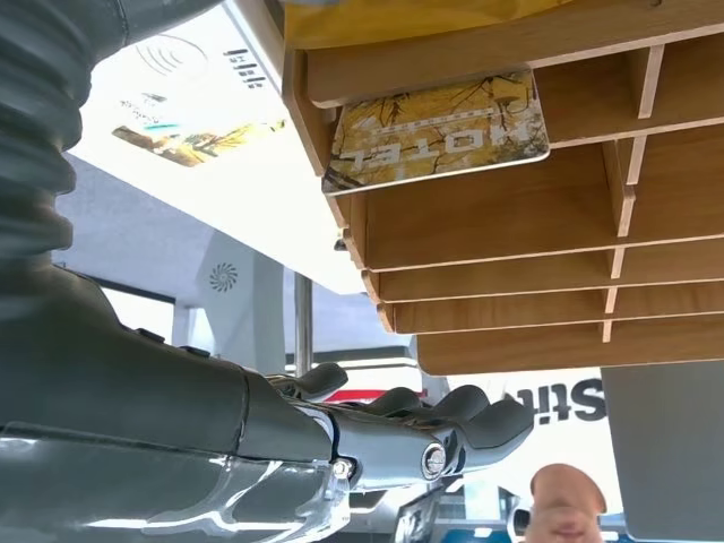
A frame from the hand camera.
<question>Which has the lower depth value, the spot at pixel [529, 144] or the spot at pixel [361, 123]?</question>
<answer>the spot at pixel [529, 144]</answer>
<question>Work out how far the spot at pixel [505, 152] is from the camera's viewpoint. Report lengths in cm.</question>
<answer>approximately 11.1 centimeters</answer>
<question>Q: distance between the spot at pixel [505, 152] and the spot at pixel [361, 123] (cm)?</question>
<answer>approximately 4.7 centimeters</answer>
